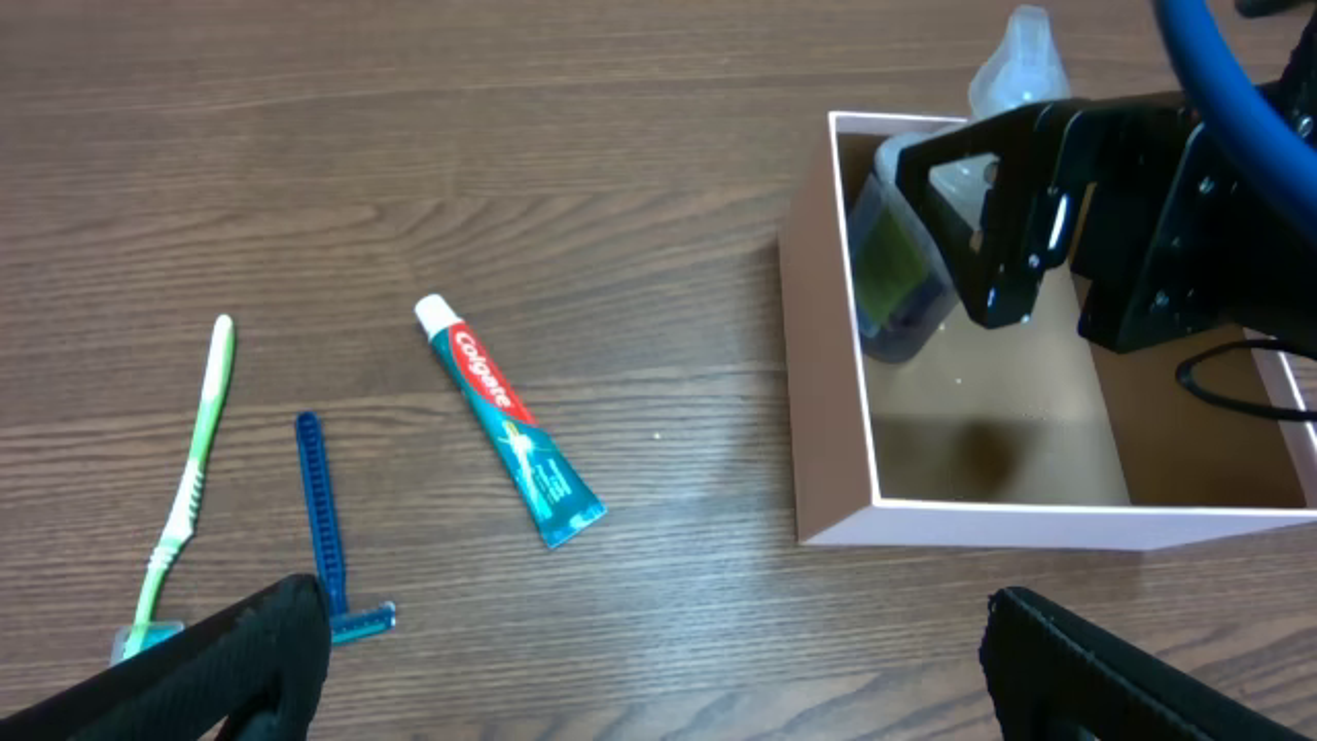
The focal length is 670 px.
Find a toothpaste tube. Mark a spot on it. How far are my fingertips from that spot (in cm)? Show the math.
Where the fingertips would meet: at (654, 609), depth ≈ 9.5 cm
Toothpaste tube: at (564, 505), depth ≈ 32.2 cm
Ahead = object depth − fingertip depth = 32.2 − 9.5 = 22.7 cm
Right of the fingertips ≈ -4.5 cm
Down from the fingertips ≈ 3.0 cm
Straight-line distance = √(ahead² + right² + down²) = √(22.7² + (-4.5)² + 3.0²) = 23.3 cm
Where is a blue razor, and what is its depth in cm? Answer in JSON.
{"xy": [350, 626], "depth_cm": 30.0}
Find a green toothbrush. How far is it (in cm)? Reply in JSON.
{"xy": [180, 523], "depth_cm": 31.3}
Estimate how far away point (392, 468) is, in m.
0.334
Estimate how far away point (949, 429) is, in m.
0.362
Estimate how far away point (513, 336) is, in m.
0.367
